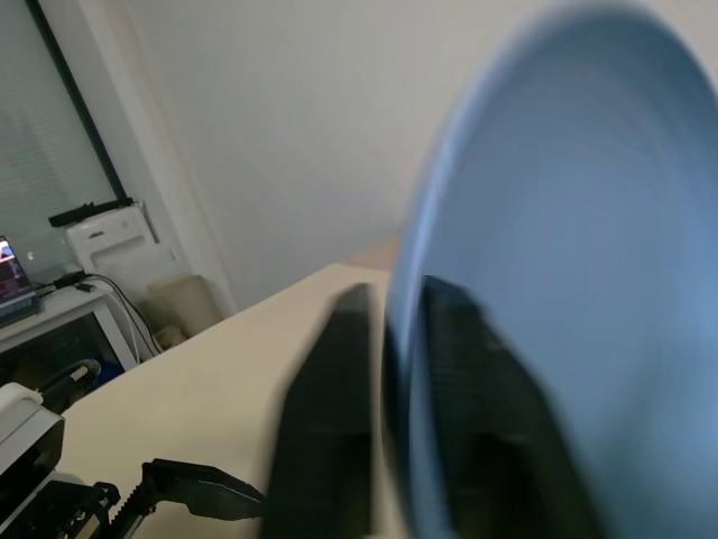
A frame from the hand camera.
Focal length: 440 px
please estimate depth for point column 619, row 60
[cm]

I'd say 13.2 centimeters.

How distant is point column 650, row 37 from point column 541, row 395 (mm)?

Around 126 millimeters, point to point.

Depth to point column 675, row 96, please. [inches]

Estimated at 5.8 inches.

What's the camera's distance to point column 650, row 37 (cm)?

Roughly 13.1 centimeters from the viewpoint.

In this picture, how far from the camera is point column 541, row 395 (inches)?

Around 2.6 inches.

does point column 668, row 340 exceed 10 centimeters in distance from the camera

yes

